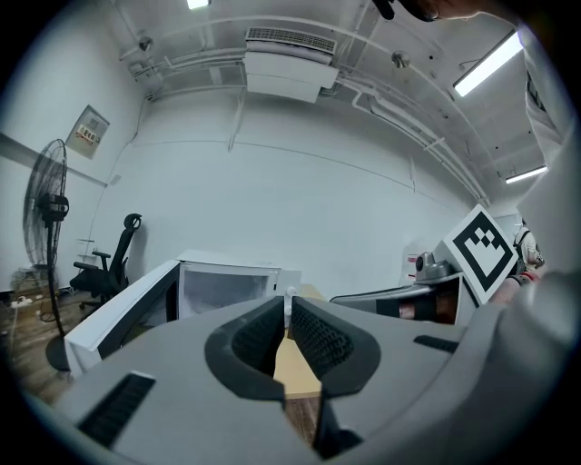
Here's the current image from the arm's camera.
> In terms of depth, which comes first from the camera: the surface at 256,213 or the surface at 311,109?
the surface at 256,213
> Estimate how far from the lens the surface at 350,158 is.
1.61 meters
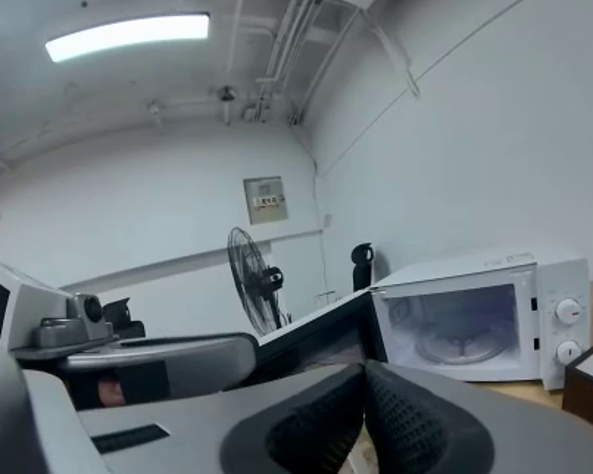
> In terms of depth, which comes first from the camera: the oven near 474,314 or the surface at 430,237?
the oven near 474,314
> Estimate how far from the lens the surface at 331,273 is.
3.03 meters
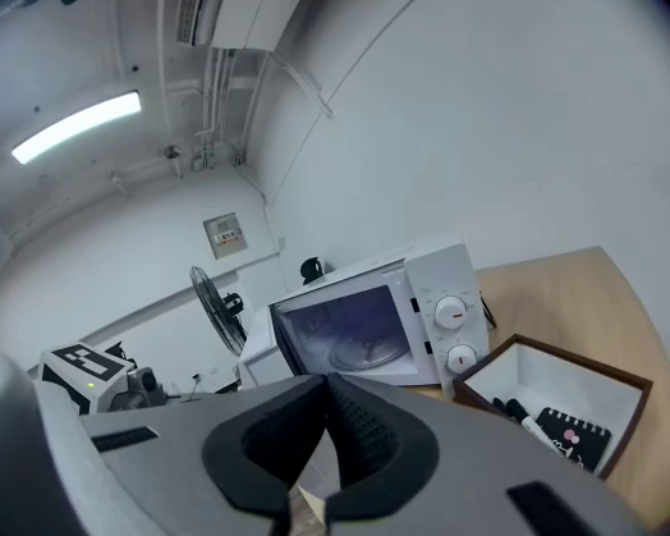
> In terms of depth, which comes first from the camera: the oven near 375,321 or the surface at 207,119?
the oven near 375,321
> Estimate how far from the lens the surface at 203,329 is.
2.27 meters
